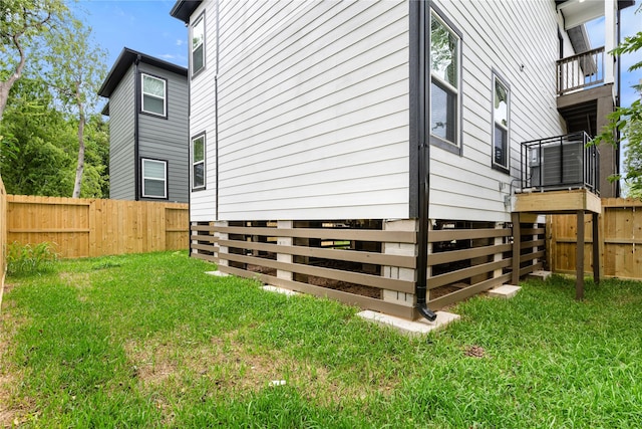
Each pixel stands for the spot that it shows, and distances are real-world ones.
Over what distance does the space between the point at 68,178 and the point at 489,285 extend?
18.5 m

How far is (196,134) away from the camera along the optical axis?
7.85 meters

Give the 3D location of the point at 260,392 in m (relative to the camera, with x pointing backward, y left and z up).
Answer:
(-1.91, 0.37, -1.07)

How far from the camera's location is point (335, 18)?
3938mm

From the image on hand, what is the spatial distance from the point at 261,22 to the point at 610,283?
23.6ft

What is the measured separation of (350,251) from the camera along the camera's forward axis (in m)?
3.63

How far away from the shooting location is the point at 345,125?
12.4ft

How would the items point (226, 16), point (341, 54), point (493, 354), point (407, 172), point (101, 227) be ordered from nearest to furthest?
point (493, 354)
point (407, 172)
point (341, 54)
point (226, 16)
point (101, 227)

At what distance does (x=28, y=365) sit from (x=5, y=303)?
93.7 inches

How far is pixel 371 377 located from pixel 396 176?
1.90 metres

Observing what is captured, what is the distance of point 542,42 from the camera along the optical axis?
686 cm

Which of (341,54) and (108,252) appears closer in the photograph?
(341,54)

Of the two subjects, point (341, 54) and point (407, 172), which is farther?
point (341, 54)

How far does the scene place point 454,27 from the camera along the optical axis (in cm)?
381

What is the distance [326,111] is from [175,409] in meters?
3.42

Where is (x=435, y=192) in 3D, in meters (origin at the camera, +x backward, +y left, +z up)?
(-3.33, -1.21, 0.23)

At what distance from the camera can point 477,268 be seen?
4.06 meters

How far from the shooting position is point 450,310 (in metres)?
3.52

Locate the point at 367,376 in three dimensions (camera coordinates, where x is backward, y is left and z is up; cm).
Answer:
(-215, -32, -110)

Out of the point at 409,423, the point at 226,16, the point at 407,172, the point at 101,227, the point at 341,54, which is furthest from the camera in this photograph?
the point at 101,227

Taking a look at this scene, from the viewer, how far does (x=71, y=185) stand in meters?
16.0

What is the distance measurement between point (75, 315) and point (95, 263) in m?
4.51

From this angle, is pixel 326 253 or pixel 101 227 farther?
pixel 101 227
